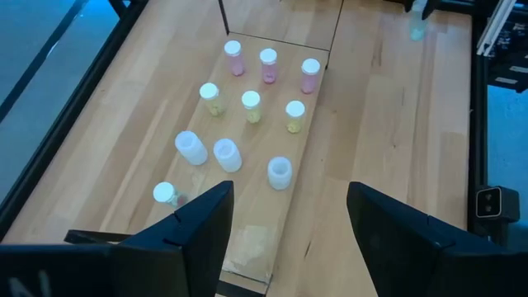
What's the sideways direction that gets the gripper in line with the white cap at (310, 67)?
=> right
Which vertical image direction gets the gripper out of the way of the white cap at (310, 67)?
=> down
In the direction the gripper is pointing, would moving 48 cm take the fingertips beyond the bottle at (268, 54)?
=> Yes.
